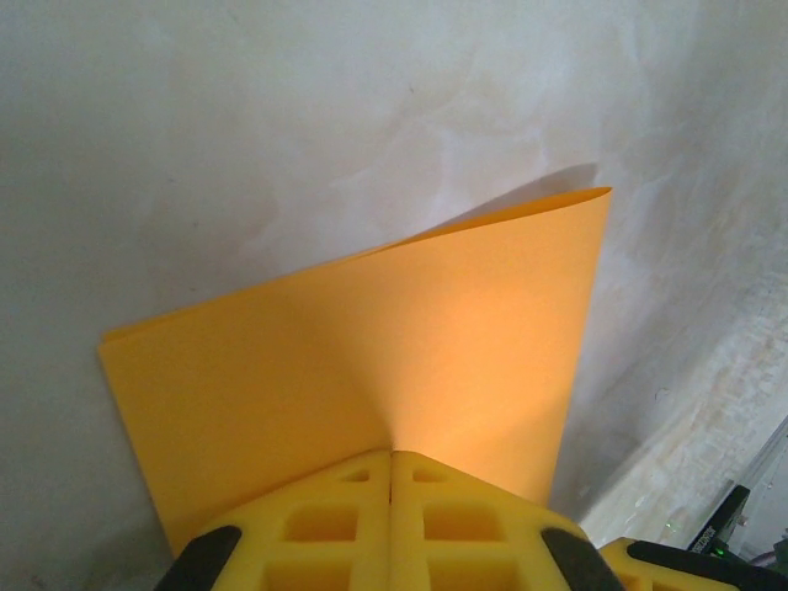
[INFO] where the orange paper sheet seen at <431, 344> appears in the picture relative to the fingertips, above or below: above
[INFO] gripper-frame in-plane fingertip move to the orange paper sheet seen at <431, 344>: right: 0.7 centimeters and up: 2.7 centimeters
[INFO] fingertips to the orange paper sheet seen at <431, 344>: 2.8 centimeters
